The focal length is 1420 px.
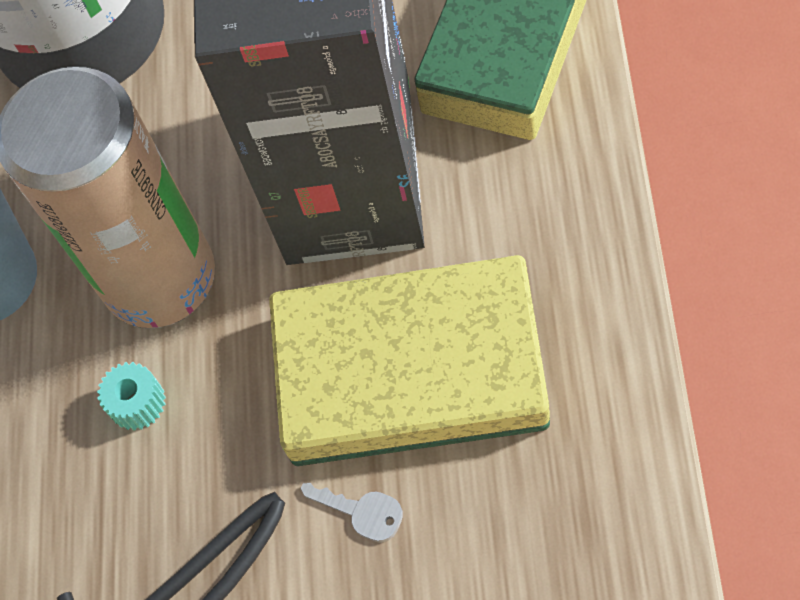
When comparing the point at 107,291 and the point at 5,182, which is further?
the point at 5,182

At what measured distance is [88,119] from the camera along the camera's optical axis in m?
0.521

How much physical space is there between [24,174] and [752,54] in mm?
1119

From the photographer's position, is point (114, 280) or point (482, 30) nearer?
point (114, 280)

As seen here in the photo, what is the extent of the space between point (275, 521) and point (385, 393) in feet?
0.228

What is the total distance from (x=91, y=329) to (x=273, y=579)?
145 mm

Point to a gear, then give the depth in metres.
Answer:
(129, 385), 0.613 metres

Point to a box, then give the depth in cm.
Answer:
(317, 120), 53.2 cm

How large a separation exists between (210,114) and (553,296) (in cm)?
18.9

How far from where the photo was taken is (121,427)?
61.5 centimetres

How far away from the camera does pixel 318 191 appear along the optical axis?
580 millimetres

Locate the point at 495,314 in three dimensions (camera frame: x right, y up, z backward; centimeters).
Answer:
(4.0, -0.6, -58.9)

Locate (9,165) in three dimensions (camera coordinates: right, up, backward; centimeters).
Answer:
(-14.3, 4.9, -52.0)

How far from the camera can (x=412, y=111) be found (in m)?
0.664

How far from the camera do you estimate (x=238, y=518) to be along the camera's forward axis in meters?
0.585

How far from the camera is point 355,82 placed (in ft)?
1.678

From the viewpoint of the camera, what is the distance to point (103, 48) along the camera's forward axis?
0.665 m

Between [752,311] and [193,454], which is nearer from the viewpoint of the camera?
[193,454]

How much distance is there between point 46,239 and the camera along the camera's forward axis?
659mm
